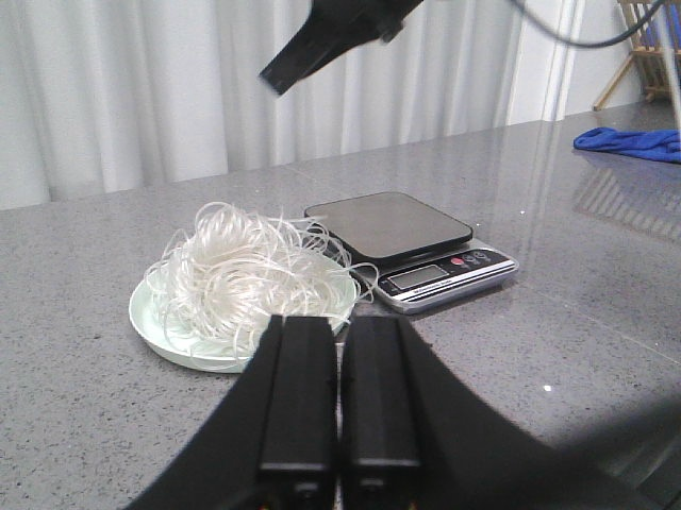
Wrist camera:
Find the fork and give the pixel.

I can't see the fork here.

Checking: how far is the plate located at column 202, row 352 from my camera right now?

Approximately 37.5 cm.

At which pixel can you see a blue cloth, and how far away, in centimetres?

column 633, row 145, 94.8 cm

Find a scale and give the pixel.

column 411, row 238

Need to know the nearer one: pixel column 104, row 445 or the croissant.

This photo doesn't show any croissant.

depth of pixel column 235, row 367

About 35.7 cm.

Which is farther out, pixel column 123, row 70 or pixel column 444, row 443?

The more distant is pixel column 123, row 70.

